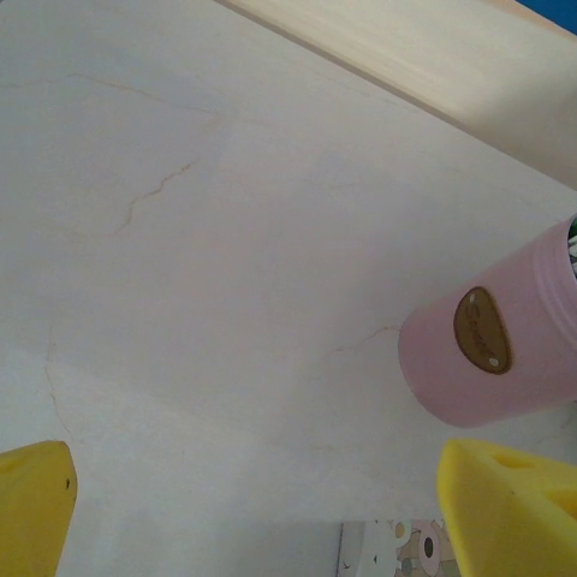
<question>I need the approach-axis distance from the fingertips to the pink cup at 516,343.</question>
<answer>About 0.169 meters along the axis.</answer>
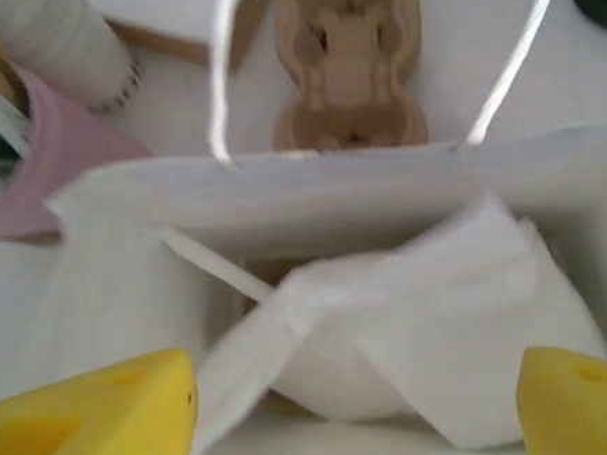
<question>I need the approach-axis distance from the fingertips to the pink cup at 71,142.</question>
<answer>About 0.248 meters along the axis.</answer>
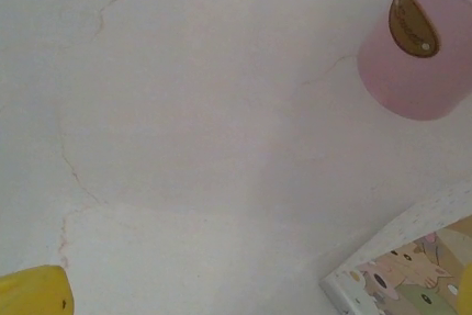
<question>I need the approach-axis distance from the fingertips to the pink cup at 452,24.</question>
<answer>About 0.221 meters along the axis.</answer>
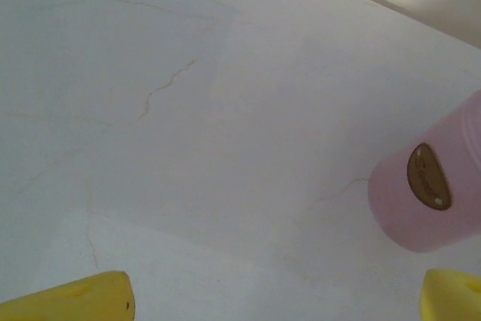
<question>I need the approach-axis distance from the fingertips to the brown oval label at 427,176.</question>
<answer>About 0.202 meters along the axis.</answer>
